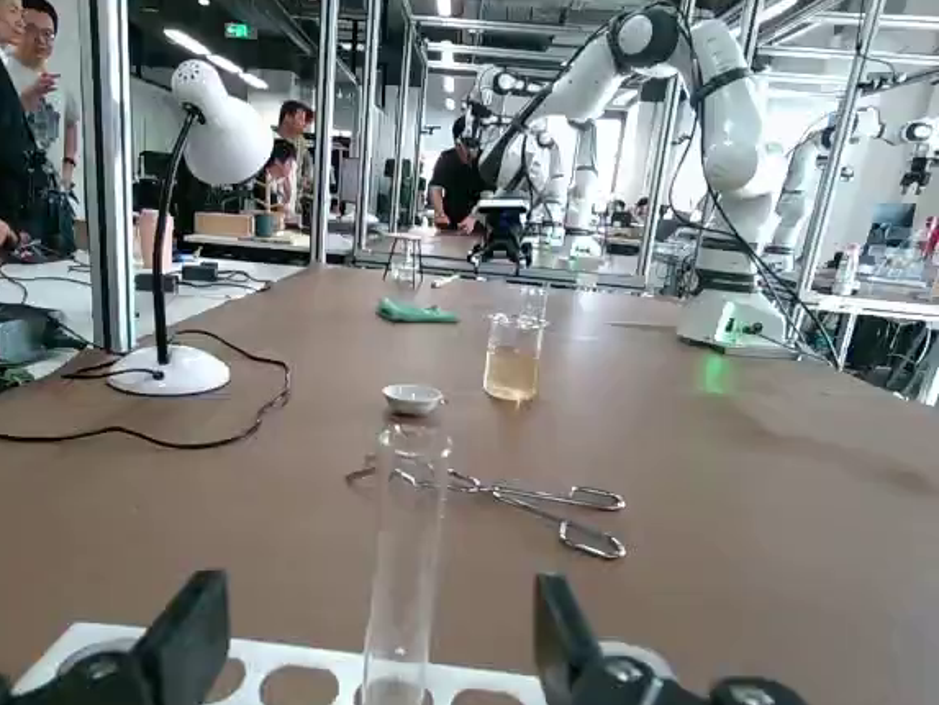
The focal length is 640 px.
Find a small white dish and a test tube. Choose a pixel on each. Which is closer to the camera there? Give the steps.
Small white dish: pixel (408, 399), depth ≈ 72.4 cm
Test tube: pixel (412, 451), depth ≈ 18.3 cm
Compare the depths: 18.3 < 72.4
Closer to the camera: test tube
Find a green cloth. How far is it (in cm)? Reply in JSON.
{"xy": [394, 312], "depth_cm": 125.5}
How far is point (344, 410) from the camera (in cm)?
71.6
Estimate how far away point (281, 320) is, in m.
1.156
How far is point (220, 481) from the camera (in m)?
0.523
